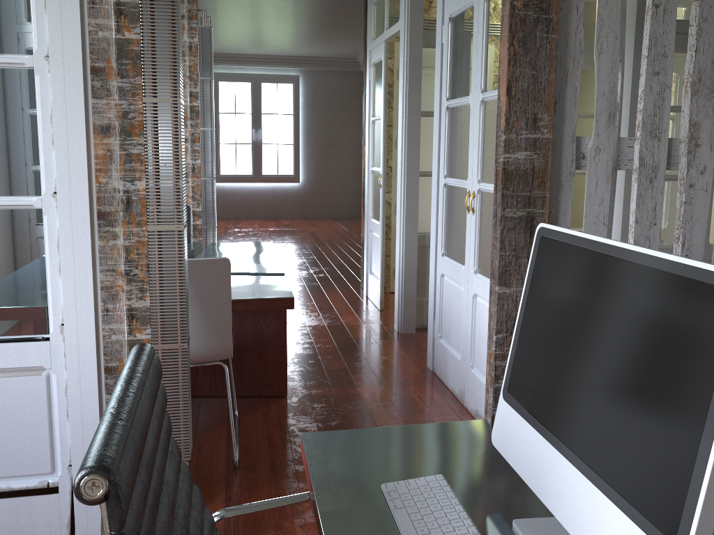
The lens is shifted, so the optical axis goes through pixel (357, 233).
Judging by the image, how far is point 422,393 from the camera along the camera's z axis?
342 cm

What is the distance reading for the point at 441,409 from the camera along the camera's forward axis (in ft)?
10.6

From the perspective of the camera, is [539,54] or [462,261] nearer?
[539,54]

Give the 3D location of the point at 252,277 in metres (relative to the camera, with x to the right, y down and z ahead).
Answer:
(-0.56, 0.24, 3.27)

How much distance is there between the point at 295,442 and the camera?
112 inches

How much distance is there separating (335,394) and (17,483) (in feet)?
5.53

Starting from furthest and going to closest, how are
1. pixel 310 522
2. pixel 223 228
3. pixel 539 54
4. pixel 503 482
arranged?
pixel 223 228, pixel 310 522, pixel 539 54, pixel 503 482

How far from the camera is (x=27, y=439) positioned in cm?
204

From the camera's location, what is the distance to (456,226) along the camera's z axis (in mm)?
3372

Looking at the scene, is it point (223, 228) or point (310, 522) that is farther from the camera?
point (223, 228)

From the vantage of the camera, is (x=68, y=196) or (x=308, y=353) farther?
(x=308, y=353)

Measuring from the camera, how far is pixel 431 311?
3746 millimetres

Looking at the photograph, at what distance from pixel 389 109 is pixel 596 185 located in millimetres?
3543

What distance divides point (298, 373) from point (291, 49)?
7.94 metres

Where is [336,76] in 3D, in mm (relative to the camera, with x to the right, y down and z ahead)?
(-387, -2948, 11602)

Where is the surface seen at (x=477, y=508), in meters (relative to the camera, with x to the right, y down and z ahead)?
(0.21, 0.47, 1.06)

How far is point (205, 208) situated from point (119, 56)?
3.20m

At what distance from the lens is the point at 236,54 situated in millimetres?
11066

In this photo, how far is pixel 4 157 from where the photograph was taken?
1.91m

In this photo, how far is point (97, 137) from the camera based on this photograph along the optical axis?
1919 mm

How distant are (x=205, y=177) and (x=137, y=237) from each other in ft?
10.1

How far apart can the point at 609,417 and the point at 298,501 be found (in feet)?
2.06

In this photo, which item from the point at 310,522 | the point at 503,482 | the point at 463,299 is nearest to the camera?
the point at 503,482
